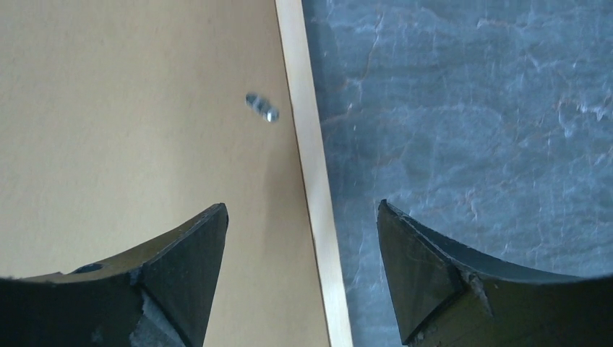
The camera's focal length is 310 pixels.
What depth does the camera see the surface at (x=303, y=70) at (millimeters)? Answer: approximately 196 mm
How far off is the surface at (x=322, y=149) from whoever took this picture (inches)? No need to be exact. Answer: approximately 8 in
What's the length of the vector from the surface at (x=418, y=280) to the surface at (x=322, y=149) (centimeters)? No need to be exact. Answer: approximately 12 cm
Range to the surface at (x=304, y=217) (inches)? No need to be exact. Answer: approximately 8 in
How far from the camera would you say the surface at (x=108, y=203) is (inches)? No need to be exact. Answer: approximately 8 in
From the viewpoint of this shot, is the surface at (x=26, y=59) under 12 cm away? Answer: nope
